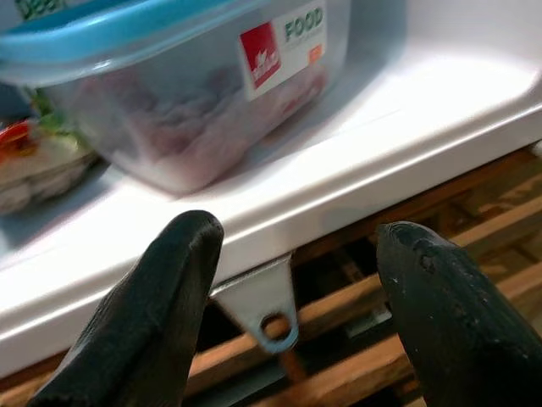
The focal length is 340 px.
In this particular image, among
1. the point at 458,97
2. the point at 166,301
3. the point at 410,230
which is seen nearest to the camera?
the point at 166,301

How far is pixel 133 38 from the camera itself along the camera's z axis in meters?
0.11

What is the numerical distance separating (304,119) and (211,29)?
0.275 ft

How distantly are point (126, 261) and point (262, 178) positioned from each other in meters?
0.06

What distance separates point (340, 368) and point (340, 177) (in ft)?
0.23

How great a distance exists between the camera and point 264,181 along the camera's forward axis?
142 mm

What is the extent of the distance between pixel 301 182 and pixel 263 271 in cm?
4.0

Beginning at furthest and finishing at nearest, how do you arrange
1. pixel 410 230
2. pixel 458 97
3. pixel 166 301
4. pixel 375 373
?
pixel 458 97
pixel 375 373
pixel 410 230
pixel 166 301

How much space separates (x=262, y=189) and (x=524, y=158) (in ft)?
0.42

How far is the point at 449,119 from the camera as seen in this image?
0.14 meters

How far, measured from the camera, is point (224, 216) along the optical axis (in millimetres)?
130

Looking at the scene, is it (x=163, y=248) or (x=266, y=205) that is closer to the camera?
(x=163, y=248)

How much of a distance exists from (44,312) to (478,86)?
7.87 inches

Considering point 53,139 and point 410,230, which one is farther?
point 53,139

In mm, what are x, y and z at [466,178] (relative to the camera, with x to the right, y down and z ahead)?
(91, -10, 159)

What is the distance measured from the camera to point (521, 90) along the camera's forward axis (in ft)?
0.48

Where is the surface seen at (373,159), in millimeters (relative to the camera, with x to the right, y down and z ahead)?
(41, -16, 139)

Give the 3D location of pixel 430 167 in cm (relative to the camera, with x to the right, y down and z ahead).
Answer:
(6.9, -1.4, 14.8)

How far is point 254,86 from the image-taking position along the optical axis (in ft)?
0.51

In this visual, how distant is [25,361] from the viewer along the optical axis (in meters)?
0.12

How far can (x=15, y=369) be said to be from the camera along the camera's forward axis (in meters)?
0.12

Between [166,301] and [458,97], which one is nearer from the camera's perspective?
[166,301]

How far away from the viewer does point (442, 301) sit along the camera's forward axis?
0.214 feet
